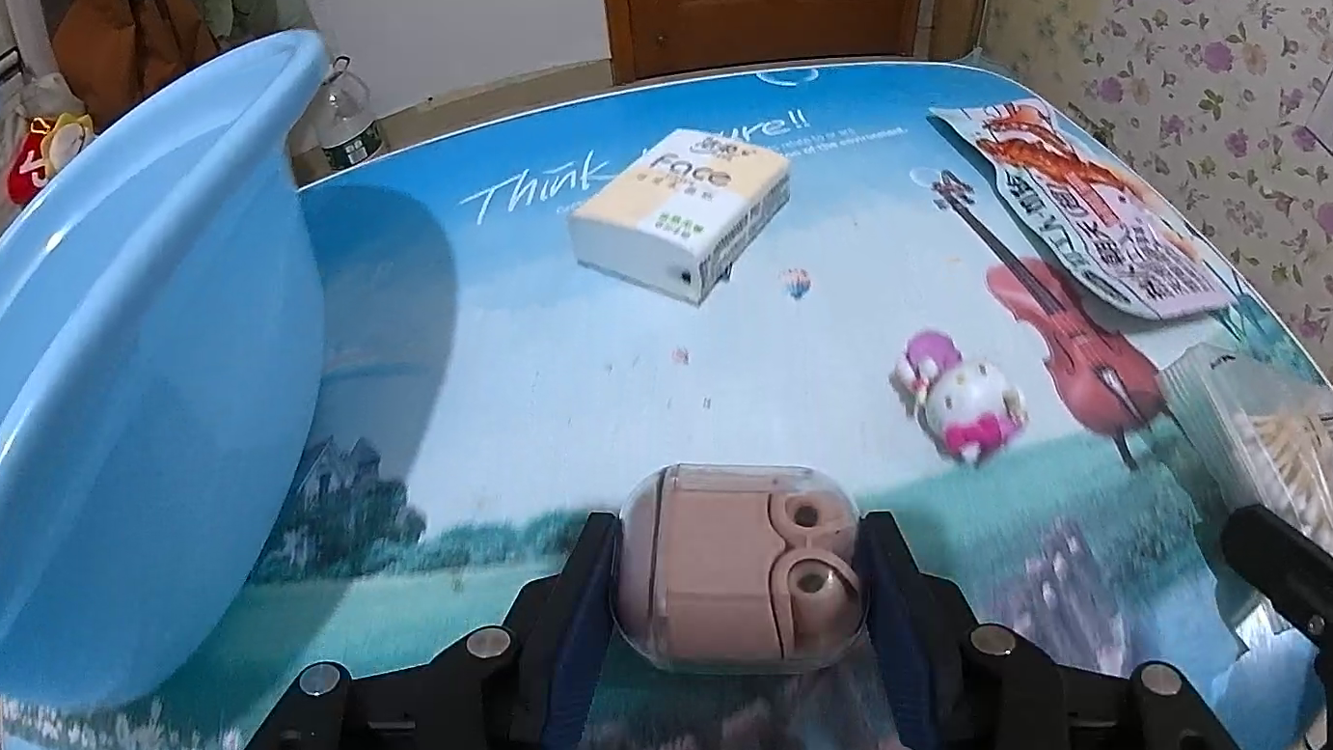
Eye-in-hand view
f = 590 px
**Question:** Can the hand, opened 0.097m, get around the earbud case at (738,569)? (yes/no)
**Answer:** Yes

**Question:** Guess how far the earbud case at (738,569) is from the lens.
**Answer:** The camera is separated from the earbud case at (738,569) by 3.8in.

